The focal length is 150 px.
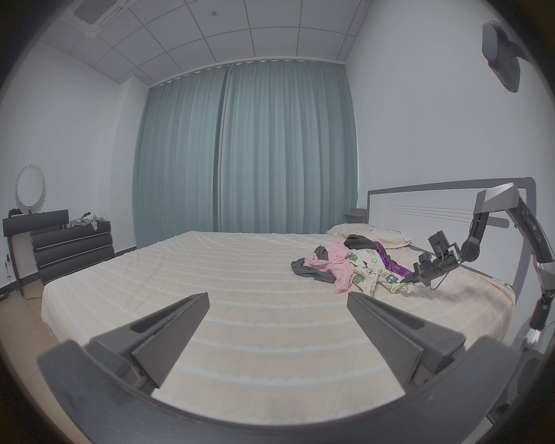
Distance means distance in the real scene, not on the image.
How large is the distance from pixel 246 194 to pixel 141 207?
171.8 cm

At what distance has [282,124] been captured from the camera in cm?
165.1

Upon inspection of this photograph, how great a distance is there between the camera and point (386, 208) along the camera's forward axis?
115.2cm

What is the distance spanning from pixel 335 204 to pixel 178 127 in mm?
2432

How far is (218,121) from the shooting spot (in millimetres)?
1666

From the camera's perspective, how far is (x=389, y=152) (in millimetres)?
1073

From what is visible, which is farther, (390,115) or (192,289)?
(390,115)

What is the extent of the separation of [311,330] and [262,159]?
5.693 ft

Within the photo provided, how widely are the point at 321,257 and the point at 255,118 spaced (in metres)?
1.833

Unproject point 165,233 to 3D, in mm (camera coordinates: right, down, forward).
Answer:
(-1583, 164, 1836)

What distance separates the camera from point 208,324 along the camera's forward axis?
0.312 m

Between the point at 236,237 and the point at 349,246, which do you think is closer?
the point at 349,246

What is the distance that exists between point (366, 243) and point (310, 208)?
1170mm

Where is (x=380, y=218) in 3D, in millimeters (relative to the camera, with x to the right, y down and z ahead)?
(984, -28, 1243)

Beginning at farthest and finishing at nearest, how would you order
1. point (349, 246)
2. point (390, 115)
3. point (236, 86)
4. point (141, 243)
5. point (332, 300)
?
1. point (141, 243)
2. point (236, 86)
3. point (390, 115)
4. point (349, 246)
5. point (332, 300)

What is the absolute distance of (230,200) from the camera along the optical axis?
1.768 meters

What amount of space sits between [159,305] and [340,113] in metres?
2.433

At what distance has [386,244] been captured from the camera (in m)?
0.891

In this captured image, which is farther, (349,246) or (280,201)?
(280,201)

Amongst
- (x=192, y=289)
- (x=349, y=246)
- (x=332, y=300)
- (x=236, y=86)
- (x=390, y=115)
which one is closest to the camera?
(x=332, y=300)

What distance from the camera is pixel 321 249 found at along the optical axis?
27.28 inches

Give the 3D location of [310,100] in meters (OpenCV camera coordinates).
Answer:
(0.444, -1.588, 1.603)

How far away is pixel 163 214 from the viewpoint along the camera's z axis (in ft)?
5.932
